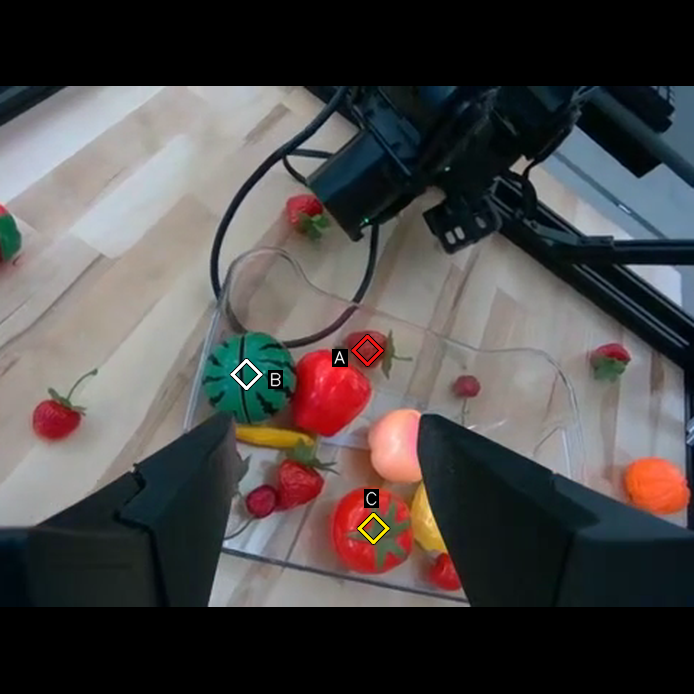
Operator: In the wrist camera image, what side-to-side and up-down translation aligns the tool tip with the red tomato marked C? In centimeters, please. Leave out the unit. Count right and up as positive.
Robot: (4.4, -14.6)
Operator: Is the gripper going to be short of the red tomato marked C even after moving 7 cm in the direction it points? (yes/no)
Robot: Yes.
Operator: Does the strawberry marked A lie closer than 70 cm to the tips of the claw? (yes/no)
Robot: Yes.
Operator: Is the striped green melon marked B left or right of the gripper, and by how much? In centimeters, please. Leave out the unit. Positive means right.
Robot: -3.5
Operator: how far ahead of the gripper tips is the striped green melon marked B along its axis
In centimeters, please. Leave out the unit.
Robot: 17.0
